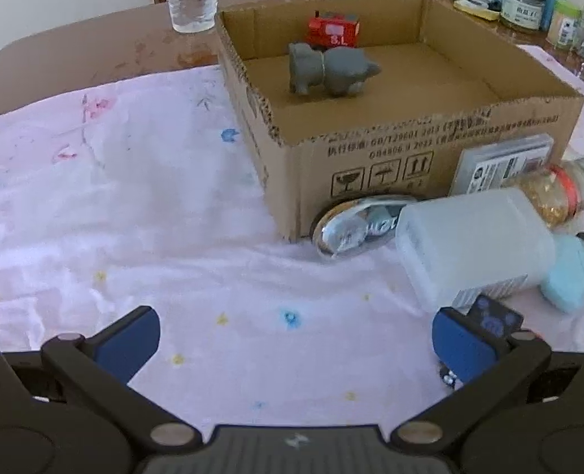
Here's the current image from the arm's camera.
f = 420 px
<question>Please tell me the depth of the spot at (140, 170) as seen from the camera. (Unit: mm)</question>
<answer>304 millimetres, roughly.</answer>
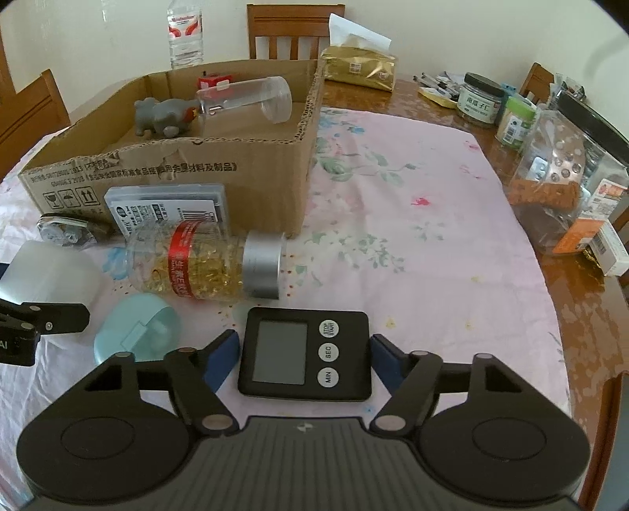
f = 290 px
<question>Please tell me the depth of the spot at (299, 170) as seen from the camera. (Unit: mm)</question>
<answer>155 millimetres, roughly.</answer>
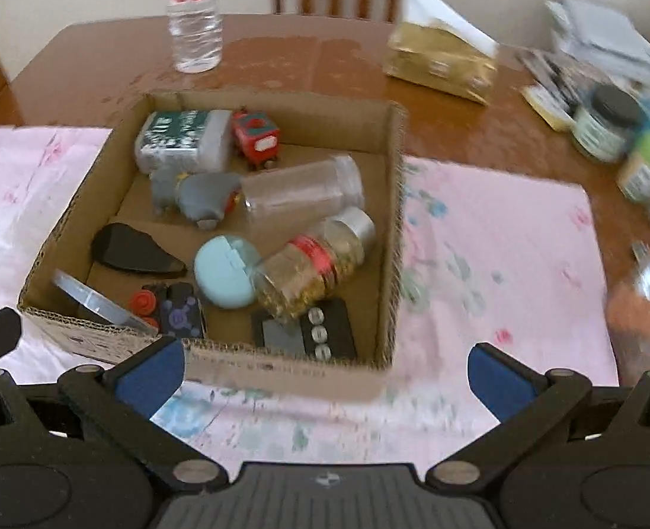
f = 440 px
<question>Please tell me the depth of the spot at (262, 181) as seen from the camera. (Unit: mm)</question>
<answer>325 millimetres, roughly.</answer>
